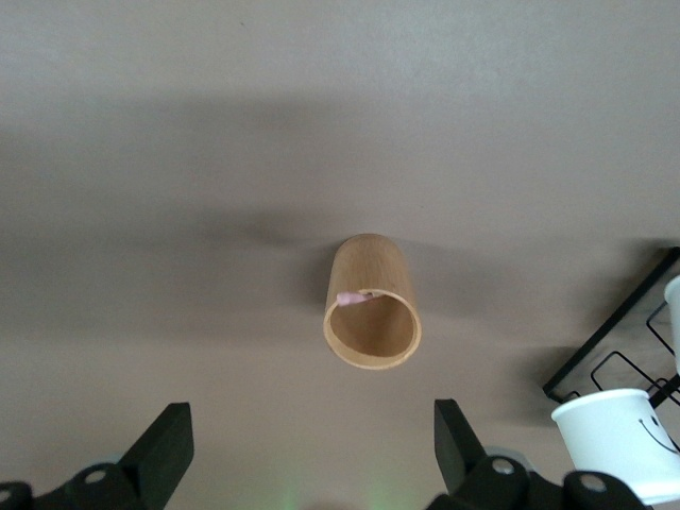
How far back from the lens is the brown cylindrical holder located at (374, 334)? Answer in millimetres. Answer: Somewhere near 395 mm.
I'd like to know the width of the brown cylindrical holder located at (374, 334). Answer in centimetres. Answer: Somewhere near 7.4 cm.
